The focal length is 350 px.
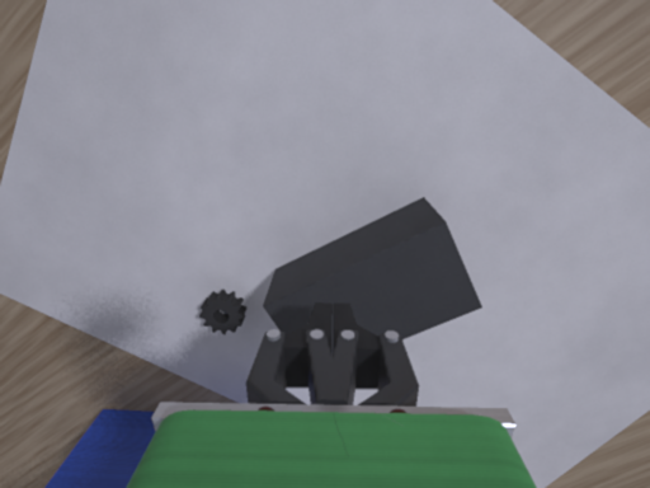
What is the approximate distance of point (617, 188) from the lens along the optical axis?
7.68 inches

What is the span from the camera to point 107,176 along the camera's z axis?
0.199 meters

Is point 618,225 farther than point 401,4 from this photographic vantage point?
Yes

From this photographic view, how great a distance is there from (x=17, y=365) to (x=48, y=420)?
0.180 feet

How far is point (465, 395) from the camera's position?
25.6 centimetres

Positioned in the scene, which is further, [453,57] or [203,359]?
[203,359]

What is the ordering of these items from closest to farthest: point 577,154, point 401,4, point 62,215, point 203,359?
1. point 401,4
2. point 577,154
3. point 62,215
4. point 203,359

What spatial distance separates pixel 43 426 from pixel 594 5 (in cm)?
44.9

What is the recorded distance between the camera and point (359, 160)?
0.632 ft

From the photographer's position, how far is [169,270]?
222mm

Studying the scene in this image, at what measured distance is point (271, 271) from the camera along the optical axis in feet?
0.723

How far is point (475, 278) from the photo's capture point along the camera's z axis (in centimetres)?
21.9

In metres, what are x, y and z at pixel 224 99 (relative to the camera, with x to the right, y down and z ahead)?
(-0.052, -0.075, 0.182)

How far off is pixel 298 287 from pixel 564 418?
0.236 metres

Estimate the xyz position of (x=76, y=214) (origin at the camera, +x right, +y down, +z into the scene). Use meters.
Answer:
(-0.147, -0.018, 0.209)

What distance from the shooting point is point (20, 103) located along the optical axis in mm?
187

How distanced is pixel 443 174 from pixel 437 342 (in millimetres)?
114
